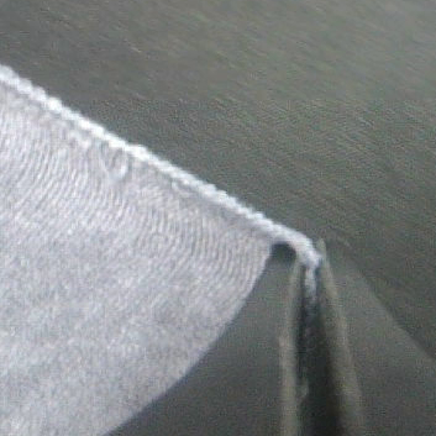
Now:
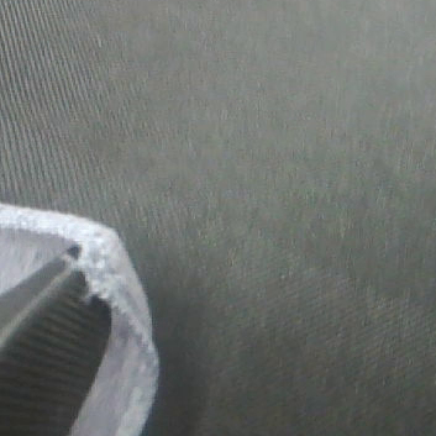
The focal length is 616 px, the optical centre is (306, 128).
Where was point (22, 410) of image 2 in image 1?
on the gripper
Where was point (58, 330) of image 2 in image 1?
on the gripper
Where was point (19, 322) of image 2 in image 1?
on the gripper
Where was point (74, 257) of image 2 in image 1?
on the gripper
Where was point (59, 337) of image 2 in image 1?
on the gripper
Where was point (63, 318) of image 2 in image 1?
on the gripper
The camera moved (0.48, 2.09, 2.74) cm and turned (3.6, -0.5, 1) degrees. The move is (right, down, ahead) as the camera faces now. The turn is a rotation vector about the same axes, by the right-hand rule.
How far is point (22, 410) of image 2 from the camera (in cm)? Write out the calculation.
In image 1: it moves with the camera, so can't triangulate
Depth by eye ≈ 8.6 cm
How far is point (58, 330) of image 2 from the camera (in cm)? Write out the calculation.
In image 1: it moves with the camera, so can't triangulate
Depth by eye ≈ 9.7 cm
